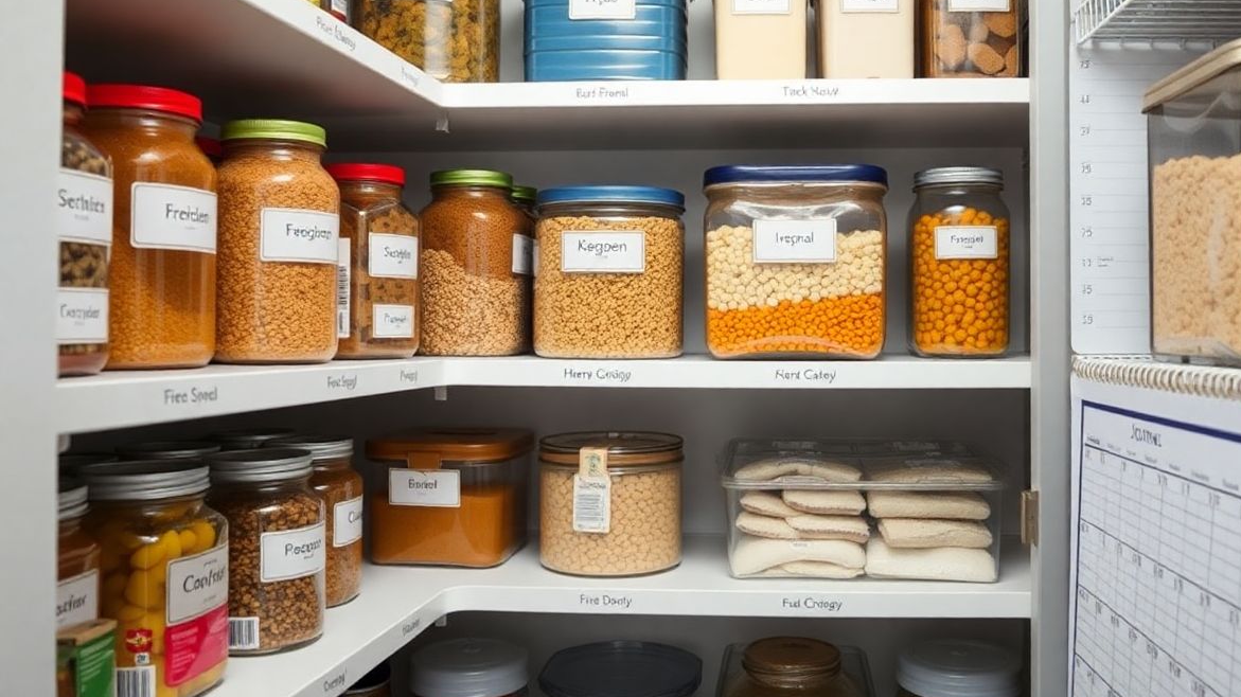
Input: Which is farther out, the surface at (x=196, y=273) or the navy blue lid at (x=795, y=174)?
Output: It's the navy blue lid at (x=795, y=174).
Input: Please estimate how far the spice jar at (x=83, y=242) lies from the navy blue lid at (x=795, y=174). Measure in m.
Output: My estimate is 0.598 m.
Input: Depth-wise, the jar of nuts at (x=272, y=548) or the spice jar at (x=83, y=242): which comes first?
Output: Should be the spice jar.
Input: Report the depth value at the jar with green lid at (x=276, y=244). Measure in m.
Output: Its depth is about 0.915 m.
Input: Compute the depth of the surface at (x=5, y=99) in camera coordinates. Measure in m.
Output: Approximately 0.628 m.
